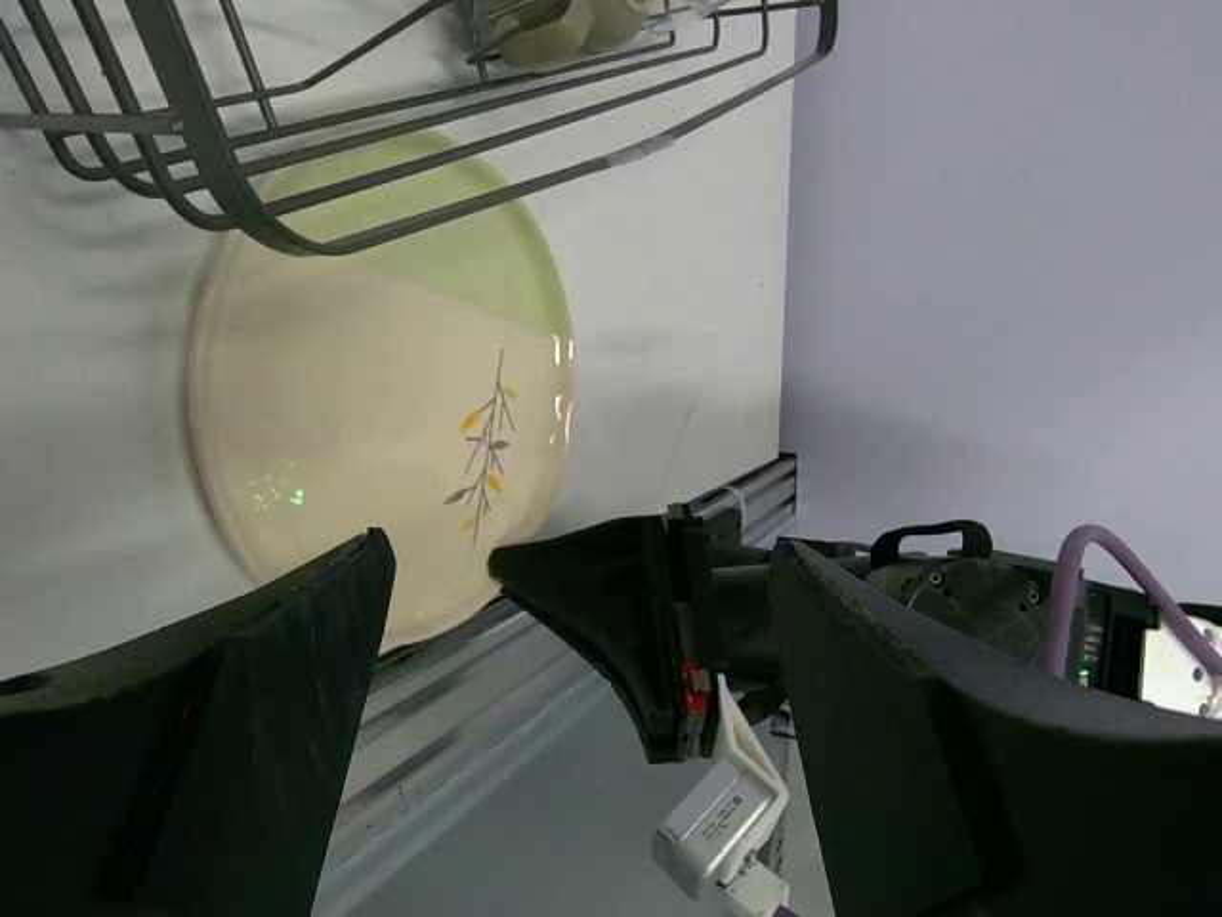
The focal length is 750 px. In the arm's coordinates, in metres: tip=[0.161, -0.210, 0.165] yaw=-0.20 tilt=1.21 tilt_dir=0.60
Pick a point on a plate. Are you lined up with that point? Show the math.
Plate: at (384, 386)
Spot straight below the gripper: (131, 482)
Error right in the picture ≈ 0.100 m
Error up in the picture ≈ 0.025 m
Picture right, in the arm's axes = (cos(yaw), sin(yaw)) = (cos(-0.20), sin(-0.20)) = (0.980, -0.199)
Picture up, in the arm's axes = (-sin(yaw), cos(yaw)) = (0.199, 0.980)
Move = error right × picture right + error up × picture up = 0.100 × (0.980, -0.199) + 0.025 × (0.199, 0.980) = (0.103, 0.005) m
Goal = tip + move = (0.161, -0.210) + (0.103, 0.005) = (0.264, -0.205) m
Distance to move = √(0.103² + 0.005²) = 0.103 m
Lined up (within 0.02 m)? 0.103 ≥ 0.02, so no
